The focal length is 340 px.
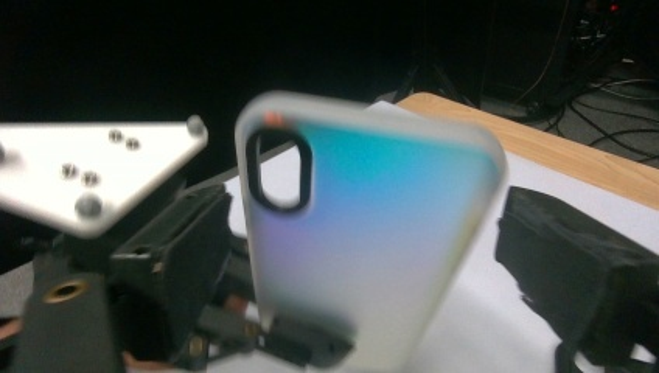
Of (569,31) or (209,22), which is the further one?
(569,31)

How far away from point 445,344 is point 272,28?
40.54 inches

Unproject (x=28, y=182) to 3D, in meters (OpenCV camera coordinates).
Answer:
(-0.100, -0.001, 0.112)

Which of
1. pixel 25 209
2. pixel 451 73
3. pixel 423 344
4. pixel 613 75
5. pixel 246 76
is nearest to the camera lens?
pixel 25 209

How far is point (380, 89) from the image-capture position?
1.530 meters

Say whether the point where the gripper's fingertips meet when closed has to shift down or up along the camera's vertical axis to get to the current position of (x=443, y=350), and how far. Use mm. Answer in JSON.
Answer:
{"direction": "down", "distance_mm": 123}

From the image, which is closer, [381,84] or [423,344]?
[423,344]

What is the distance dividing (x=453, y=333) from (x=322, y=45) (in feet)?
3.729

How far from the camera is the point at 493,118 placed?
1.723ft

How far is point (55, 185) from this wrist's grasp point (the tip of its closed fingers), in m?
0.102

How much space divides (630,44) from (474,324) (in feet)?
6.533

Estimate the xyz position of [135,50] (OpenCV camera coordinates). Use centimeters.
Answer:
(-46.1, -32.3, 80.2)

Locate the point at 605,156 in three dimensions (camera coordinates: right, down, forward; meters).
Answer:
(0.348, -0.037, 0.422)

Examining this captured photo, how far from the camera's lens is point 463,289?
29.9 centimetres

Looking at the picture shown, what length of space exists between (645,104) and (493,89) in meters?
0.640

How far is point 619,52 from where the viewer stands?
5.377 ft

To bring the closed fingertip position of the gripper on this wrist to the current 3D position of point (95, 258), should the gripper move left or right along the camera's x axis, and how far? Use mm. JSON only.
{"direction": "left", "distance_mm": 105}

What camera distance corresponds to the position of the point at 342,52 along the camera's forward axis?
129.3 cm

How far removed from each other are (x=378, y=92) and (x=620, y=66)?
1273 mm

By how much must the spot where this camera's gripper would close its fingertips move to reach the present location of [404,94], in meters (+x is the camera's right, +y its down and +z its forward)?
(0.336, -0.423, 1.420)

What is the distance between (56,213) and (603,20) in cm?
202.4

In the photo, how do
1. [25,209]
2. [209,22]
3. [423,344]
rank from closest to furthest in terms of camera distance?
[25,209]
[423,344]
[209,22]

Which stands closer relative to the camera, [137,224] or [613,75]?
[137,224]

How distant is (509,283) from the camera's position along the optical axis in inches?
11.63

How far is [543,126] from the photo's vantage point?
1473 mm

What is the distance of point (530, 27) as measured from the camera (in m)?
1.258

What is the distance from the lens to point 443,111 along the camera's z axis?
56.5 cm
